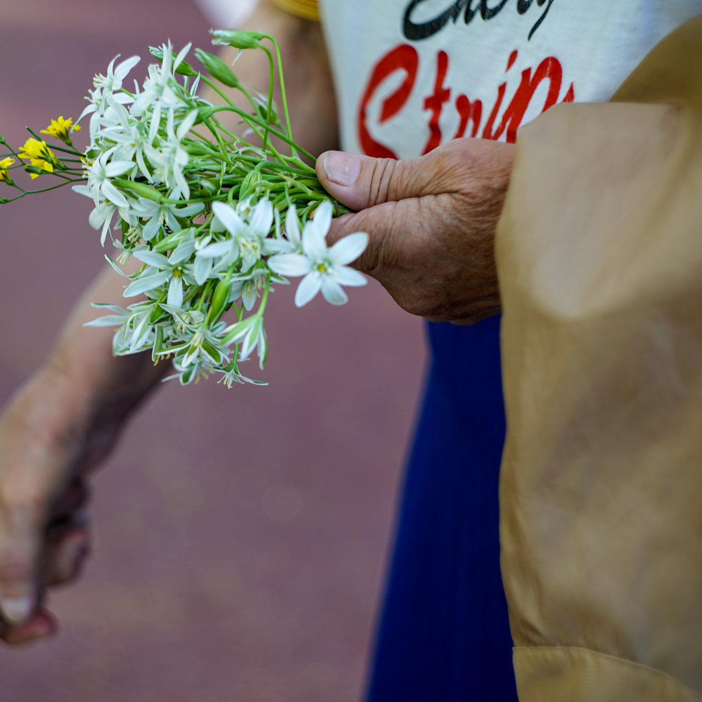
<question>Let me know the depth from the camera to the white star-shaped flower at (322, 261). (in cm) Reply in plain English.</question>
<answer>From the lens, the white star-shaped flower at (322, 261) is about 44.1cm away.</answer>
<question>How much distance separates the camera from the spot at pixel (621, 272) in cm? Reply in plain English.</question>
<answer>The range from the camera to the spot at pixel (621, 272) is 40.2cm.</answer>
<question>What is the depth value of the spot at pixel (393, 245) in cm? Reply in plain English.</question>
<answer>In camera coordinates, the spot at pixel (393, 245) has a depth of 46.9cm.</answer>
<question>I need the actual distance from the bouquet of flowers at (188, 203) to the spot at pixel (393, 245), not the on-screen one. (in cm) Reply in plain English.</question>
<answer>The distance of the bouquet of flowers at (188, 203) from the spot at pixel (393, 245) is about 9.0cm.</answer>
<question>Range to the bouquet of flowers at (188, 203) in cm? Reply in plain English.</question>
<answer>Relative to the camera, the bouquet of flowers at (188, 203) sits at a depth of 46.4cm.</answer>
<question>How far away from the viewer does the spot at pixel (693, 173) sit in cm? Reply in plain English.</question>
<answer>Measured from the camera, the spot at pixel (693, 173) is 39.6cm away.</answer>
